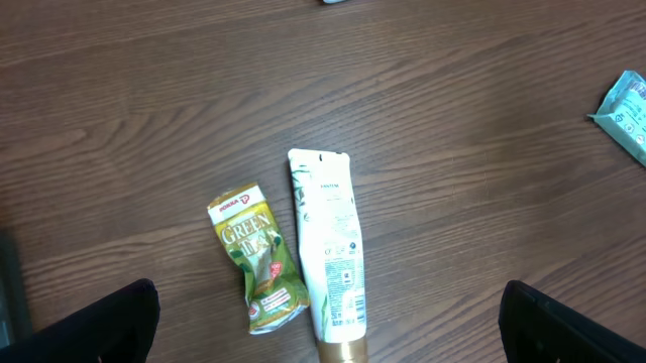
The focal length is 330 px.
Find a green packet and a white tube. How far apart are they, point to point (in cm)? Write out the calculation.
Green packet: at (256, 264), depth ≈ 29.5 cm
White tube: at (328, 242), depth ≈ 31.8 cm
Offset in the image plane ≈ 6.7 cm
Depth offset = 31.8 - 29.5 = 2.3 cm
Total distance = √(offset in the image plane² + depth offset²) = √(6.7² + 2.3²) = 7.1 cm
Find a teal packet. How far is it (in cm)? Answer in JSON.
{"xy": [629, 114], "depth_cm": 40.5}
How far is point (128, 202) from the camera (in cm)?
33.3
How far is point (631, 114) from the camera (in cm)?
40.5
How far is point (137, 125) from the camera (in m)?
0.345
